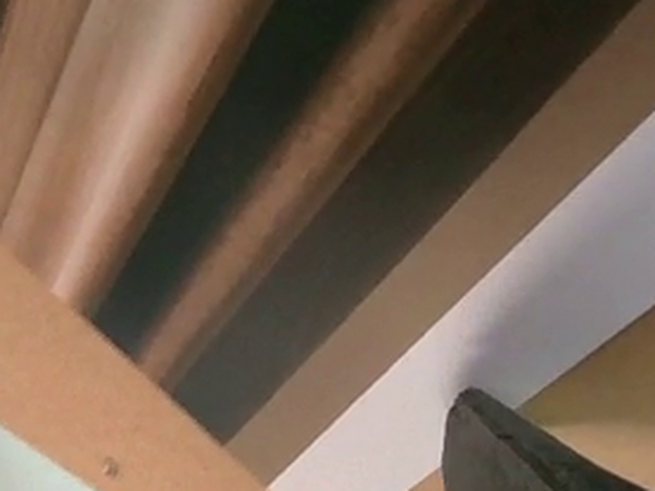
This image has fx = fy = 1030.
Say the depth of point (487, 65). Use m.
0.123 m.

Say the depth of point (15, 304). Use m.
0.206 m.

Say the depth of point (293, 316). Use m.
0.163 m.

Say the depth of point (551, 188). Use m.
0.128 m.

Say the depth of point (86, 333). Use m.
0.196 m.

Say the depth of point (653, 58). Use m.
0.113 m.

